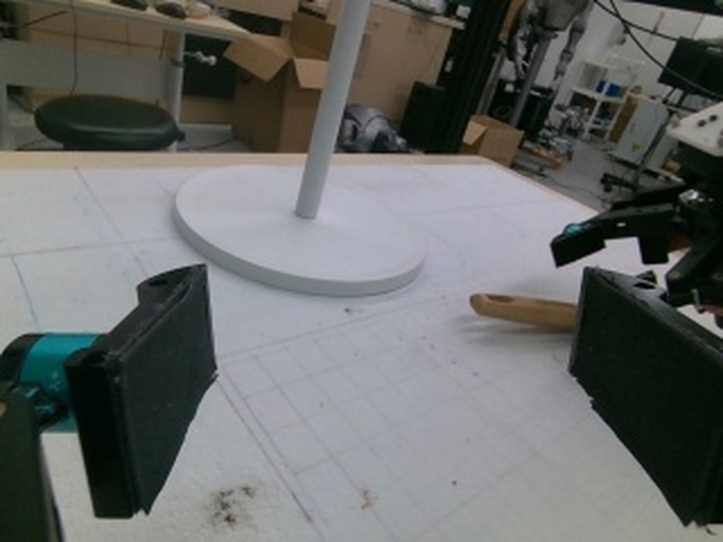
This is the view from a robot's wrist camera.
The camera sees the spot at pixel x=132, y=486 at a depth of 6.6 centimeters.
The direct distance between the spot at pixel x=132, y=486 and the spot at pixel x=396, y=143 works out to 272.8 centimeters.
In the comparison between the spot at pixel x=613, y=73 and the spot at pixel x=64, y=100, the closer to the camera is the spot at pixel x=64, y=100.
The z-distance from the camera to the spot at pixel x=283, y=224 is 38.7 centimeters.
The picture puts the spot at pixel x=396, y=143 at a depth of 268.6 centimeters.
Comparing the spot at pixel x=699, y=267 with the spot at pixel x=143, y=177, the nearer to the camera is the spot at pixel x=699, y=267.
